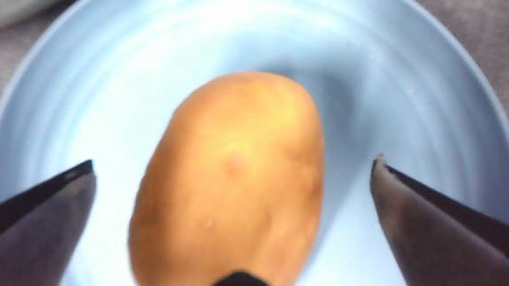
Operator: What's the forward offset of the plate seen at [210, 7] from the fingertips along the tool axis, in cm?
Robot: 5.7 cm ahead.
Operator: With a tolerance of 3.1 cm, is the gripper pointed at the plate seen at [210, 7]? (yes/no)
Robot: no
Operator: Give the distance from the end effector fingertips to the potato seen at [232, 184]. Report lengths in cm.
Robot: Looks like 2.4 cm.
